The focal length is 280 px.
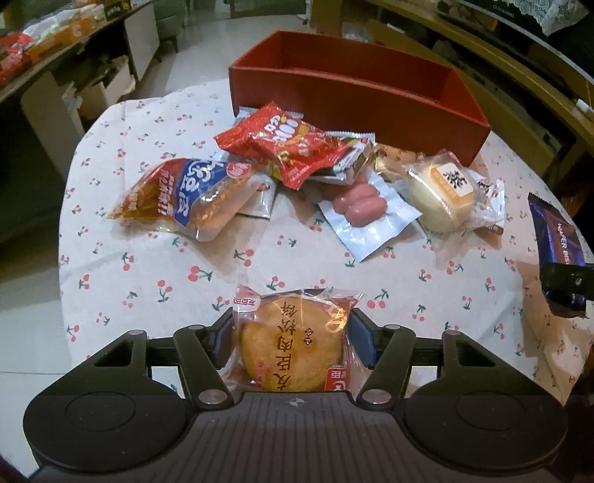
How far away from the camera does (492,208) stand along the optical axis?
22.9 cm

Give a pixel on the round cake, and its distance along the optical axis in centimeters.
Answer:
(291, 349), 12.2 centimeters

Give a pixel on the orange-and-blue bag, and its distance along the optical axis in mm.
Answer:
(186, 197), 182 mm

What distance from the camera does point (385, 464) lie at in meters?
0.038

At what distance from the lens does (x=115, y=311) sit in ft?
0.558

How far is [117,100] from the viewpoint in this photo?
0.625 m

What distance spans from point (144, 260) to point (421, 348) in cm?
19.6

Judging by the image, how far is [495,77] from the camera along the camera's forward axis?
0.380m

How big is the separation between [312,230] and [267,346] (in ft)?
0.380

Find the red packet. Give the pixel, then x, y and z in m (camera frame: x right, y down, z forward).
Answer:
(286, 145), at (-0.009, -0.083, 0.210)

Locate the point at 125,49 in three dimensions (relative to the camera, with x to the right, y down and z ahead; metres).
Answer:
(-0.604, -0.704, 0.638)

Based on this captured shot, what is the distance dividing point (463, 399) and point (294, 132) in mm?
227

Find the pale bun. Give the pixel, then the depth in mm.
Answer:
(444, 195), 199 mm

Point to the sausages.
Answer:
(358,206)

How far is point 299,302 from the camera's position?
13.4 cm

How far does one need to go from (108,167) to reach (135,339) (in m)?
0.247

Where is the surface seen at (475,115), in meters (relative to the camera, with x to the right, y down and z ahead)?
(0.205, -0.157, 0.247)

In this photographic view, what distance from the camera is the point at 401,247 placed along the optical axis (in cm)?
21.6

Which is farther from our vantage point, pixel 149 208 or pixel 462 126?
pixel 462 126

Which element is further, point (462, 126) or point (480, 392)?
point (462, 126)

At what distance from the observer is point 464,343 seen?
0.081 m

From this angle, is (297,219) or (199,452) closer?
(199,452)
